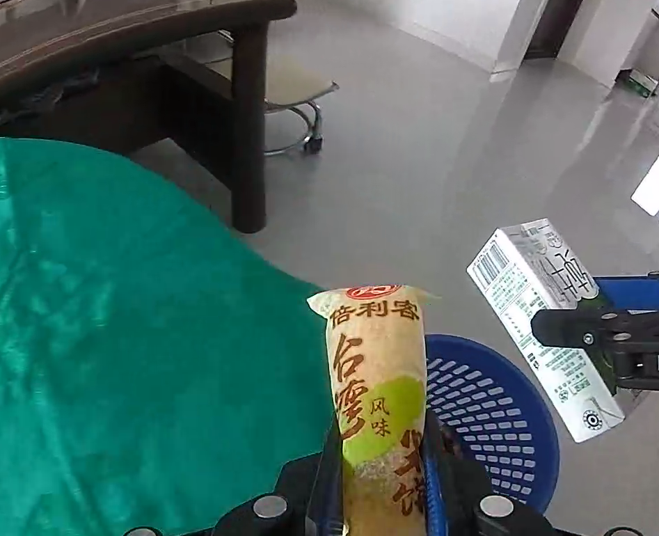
sensor-to-milk carton at (522,283) distance: 21.2 cm
less depth (the blue perforated basket at (490,408) vs the yellow snack packet at (380,389)): the yellow snack packet
depth order the green table at (38,347) vs the surface at (153,491) - farther: the green table at (38,347)
